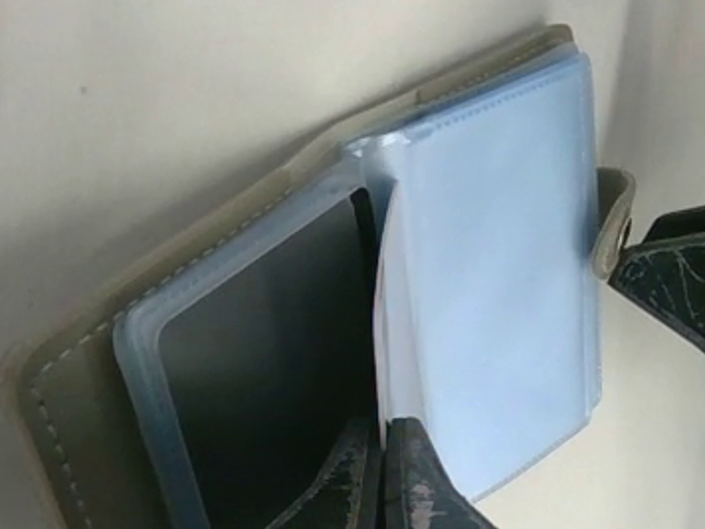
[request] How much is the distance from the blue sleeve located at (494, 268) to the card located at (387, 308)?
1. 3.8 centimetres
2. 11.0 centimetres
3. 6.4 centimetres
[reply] 1.
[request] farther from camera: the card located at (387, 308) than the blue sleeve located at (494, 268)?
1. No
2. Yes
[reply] 1.
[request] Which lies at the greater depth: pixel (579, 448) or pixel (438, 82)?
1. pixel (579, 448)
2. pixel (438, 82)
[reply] 1.
